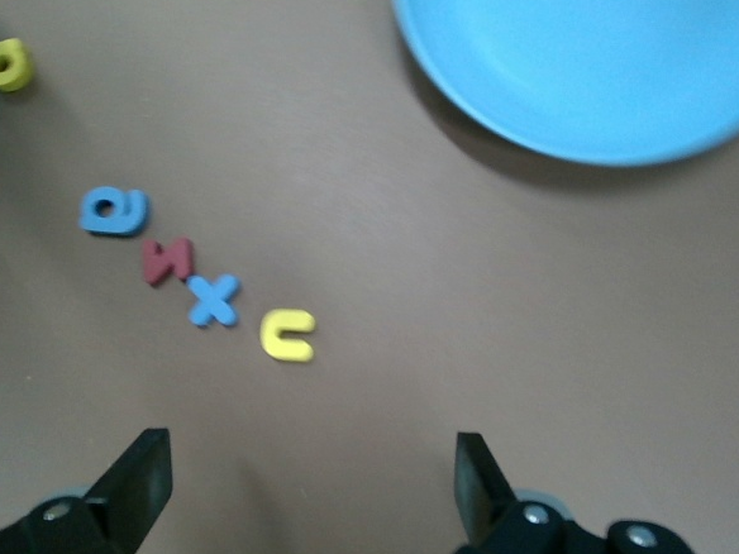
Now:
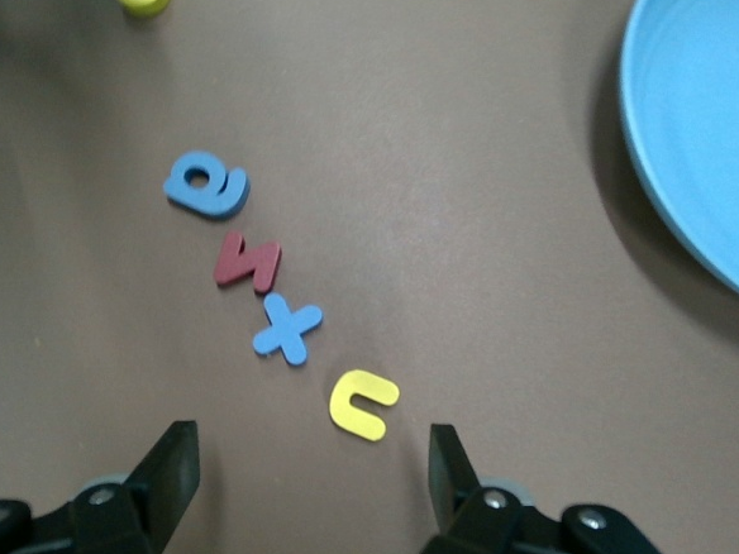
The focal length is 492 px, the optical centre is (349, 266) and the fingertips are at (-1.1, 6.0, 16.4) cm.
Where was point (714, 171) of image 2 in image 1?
[508, 58]
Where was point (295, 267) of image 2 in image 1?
[205, 250]
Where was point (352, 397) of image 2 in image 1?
[280, 334]
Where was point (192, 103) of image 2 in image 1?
[82, 149]
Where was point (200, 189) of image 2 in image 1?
[110, 216]
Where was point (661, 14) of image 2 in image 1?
out of view
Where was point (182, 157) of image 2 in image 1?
[86, 196]
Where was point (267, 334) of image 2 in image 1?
[199, 309]
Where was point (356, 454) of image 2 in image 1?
[297, 376]
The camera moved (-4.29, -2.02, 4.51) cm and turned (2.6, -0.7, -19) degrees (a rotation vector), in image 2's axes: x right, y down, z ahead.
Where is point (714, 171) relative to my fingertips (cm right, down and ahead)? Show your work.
Match in image 1: (508, 58)
Lens distortion: small
Corrected for the turn = (508, 58) rotated by (-2.6, 0.7, 19) degrees = (567, 145)
Shift in x = 567 − 714 = -147 px
Pixels from centre = 567 − 349 = 218 px
Depth = (focal length × move right − pixels from centre × move ahead) / shift = (492 × (-4.29) − 218 × 4.51) / (-147) = (-2110.68 − 983.18) / (-147) = -3093.86 / (-147) = 21.0 cm
Right of the camera ≈ 15.8 cm
Down from the camera ≈ -4.1 cm
From the fingertips = (right, down, depth) − fingertips = (15.8, -4.1, 21.0) − (-1.1, 6.0, 16.4) = (16.9, -10.1, 4.6) cm
Between the fingers? no
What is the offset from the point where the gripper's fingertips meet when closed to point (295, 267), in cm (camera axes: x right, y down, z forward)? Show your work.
Match in image 1: (205, 250)
Lens distortion: small
Corrected for the turn = (205, 250) rotated by (-2.6, 0.7, 19) degrees = (221, 227)
Shift in x = 221 − 295 = -74 px
Pixels from centre = 221 − 349 = -128 px
Depth = (focal length × move right − pixels from centre × move ahead) / shift = (492 × (-4.29) − (-128) × 4.51) / (-74) = (-2110.68 − (-577.28)) / (-74) = -1533.4 / (-74) = 20.7 cm
Right of the camera = (x − centre x) × depth / focal length = (295 − 349) × 20.7 / 492 = -2.3 cm
Down from the camera = (y − centre y) × depth / focal length = (267 − 266) × 20.7 / 492 = 0.0 cm
From the fingertips = (right, down, depth) − fingertips = (-2.3, 0.0, 20.7) − (-1.1, 6.0, 16.4) = (-1.2, -6.0, 4.3) cm
Between the fingers? no
